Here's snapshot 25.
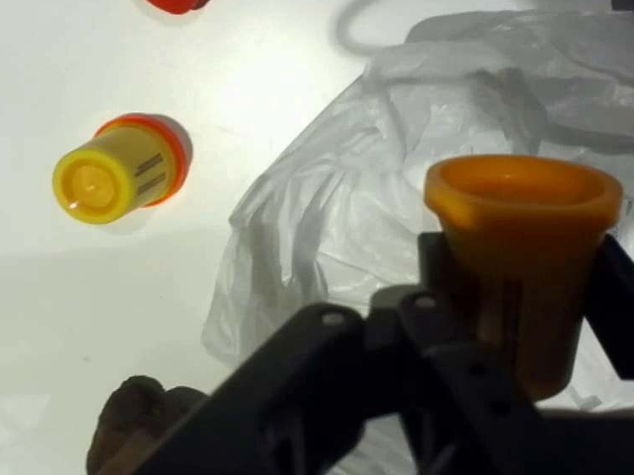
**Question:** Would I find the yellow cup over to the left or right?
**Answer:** left

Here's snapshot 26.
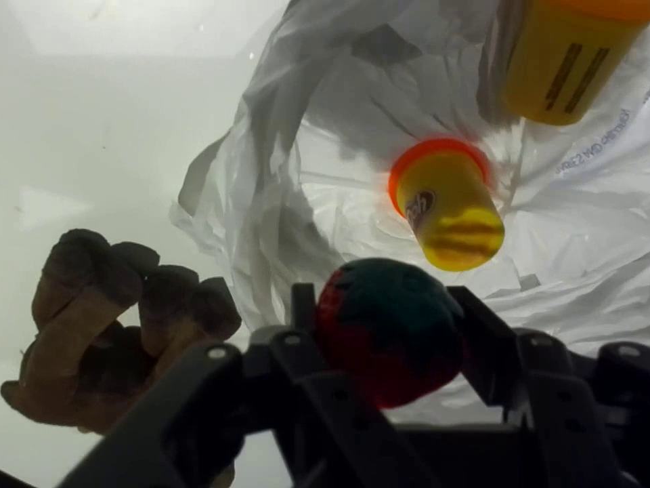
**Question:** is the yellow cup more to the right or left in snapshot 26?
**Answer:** right

